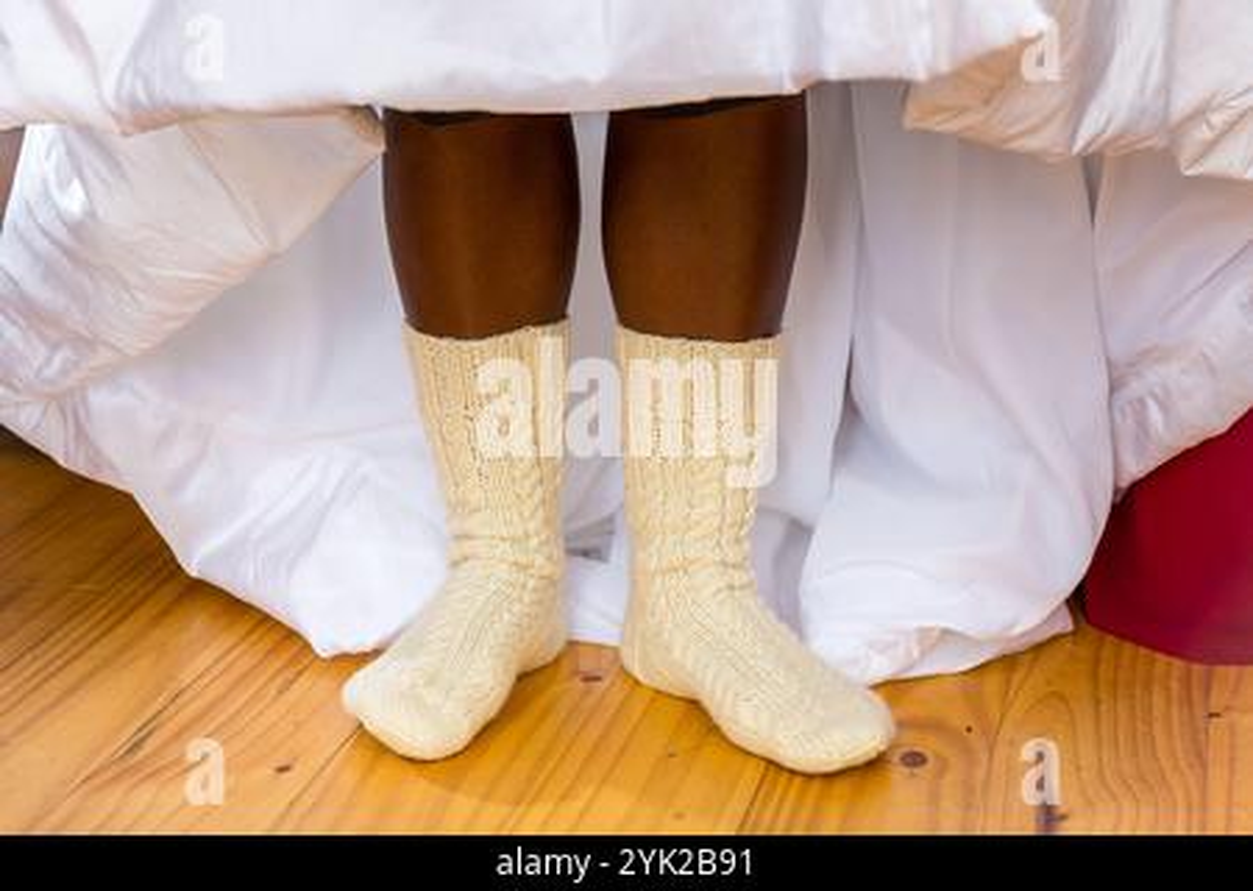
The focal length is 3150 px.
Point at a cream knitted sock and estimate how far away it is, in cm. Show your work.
Pixel: (714, 569)
Edge pixels: (641, 335), (797, 769)
Span in the image = sqrt((797 - 641)^2 + (769 - 335)^2) = 461 px
Physical span: about 28.0 cm
Depth = focal length * physical span / span in the image = 3150 * 28.0 / 461 = 191.3 cm
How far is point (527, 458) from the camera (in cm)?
194.3
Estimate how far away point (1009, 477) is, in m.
2.029
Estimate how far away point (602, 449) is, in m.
2.114
